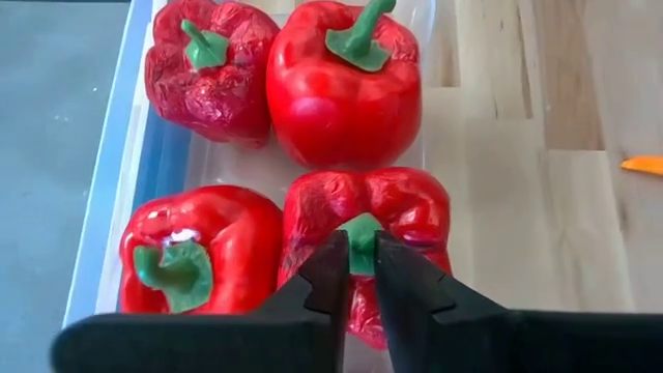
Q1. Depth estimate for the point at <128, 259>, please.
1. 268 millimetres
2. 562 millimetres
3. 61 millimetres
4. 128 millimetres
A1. 4

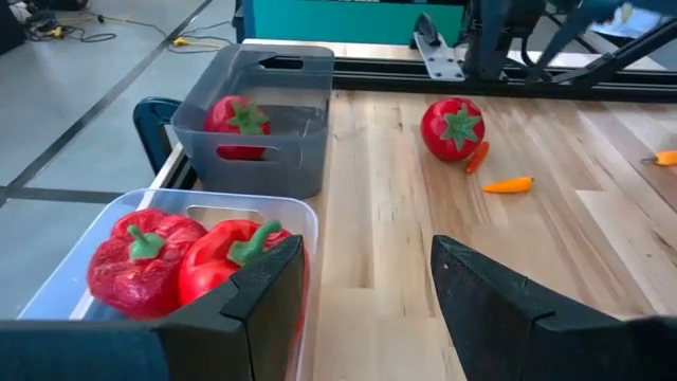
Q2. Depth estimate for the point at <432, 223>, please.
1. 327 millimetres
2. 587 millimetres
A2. 1

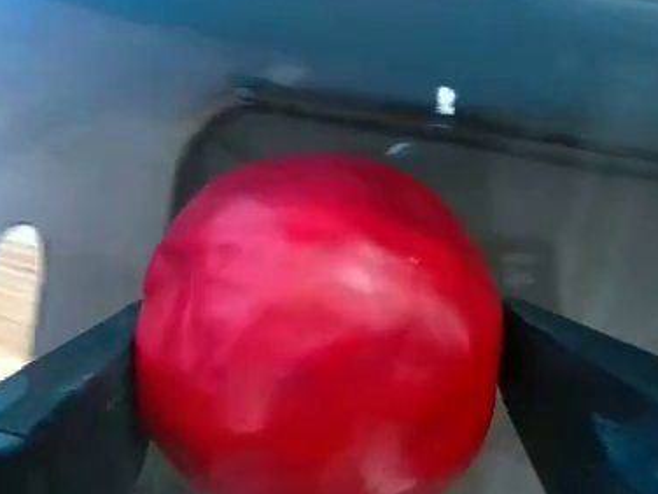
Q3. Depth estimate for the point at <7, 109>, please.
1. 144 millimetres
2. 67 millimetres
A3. 1

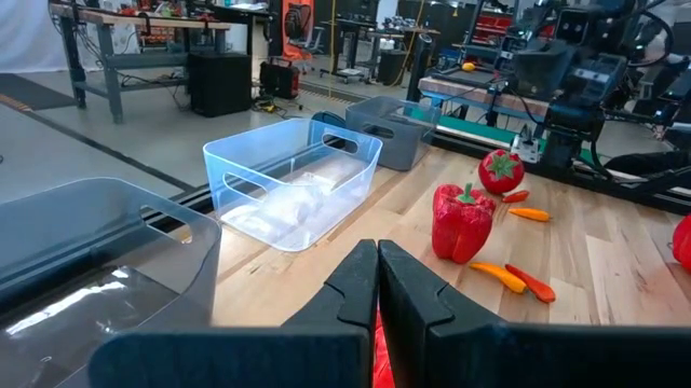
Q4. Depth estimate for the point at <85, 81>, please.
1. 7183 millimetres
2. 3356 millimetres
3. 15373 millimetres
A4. 2

